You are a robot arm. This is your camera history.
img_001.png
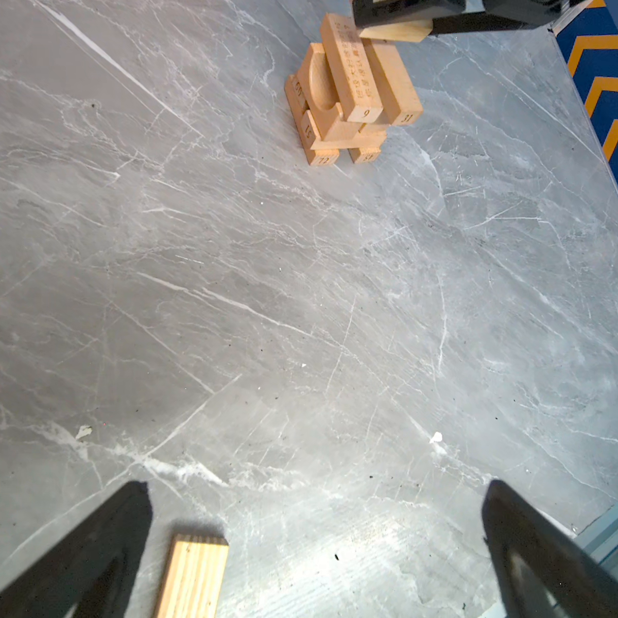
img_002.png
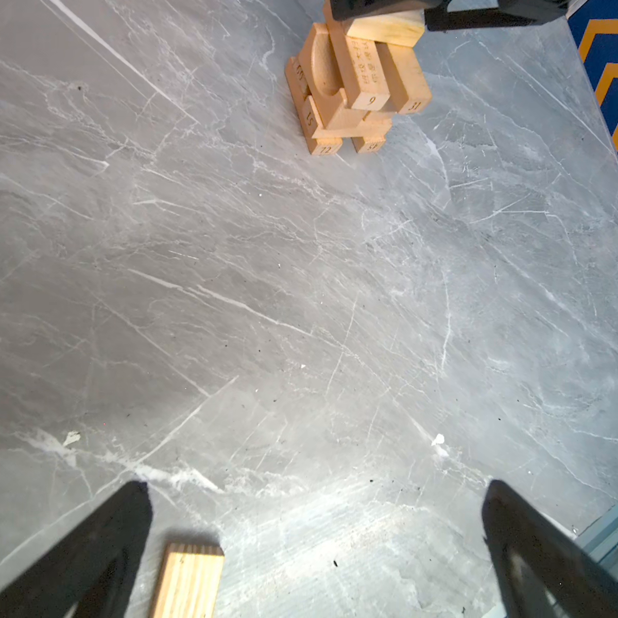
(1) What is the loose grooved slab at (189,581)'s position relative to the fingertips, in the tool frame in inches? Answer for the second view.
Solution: 2.5 inches to the left / 4.4 inches down / 1.5 inches forward
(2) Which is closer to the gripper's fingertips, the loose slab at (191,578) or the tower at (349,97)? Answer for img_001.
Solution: the loose slab
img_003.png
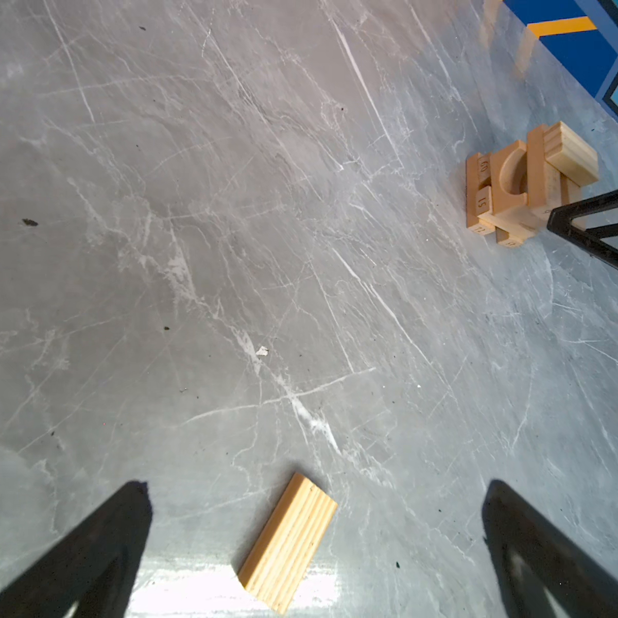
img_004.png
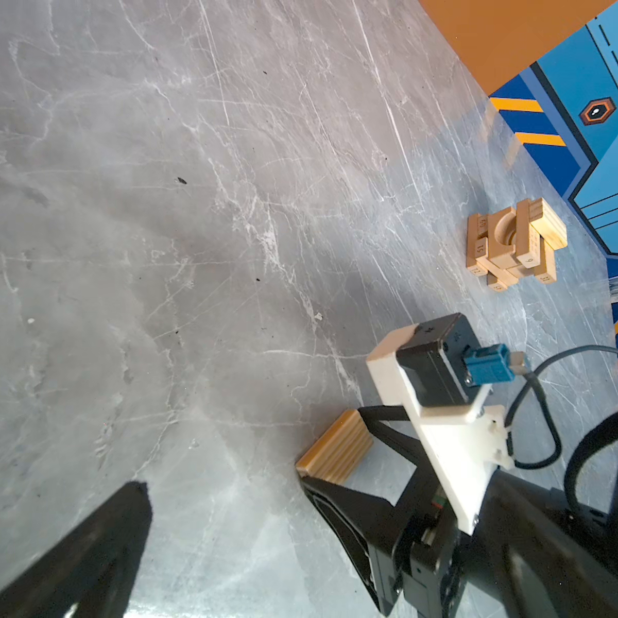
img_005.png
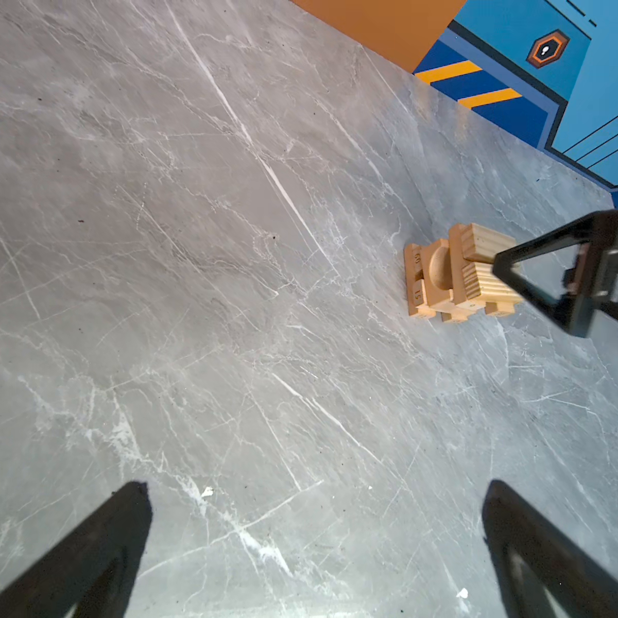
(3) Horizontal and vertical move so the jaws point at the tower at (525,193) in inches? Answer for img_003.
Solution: 7.2 inches to the right / 1.3 inches up
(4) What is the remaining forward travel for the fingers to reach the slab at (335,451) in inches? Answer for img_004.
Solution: 4.6 inches
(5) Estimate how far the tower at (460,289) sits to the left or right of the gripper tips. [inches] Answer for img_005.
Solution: 5.3 inches to the right
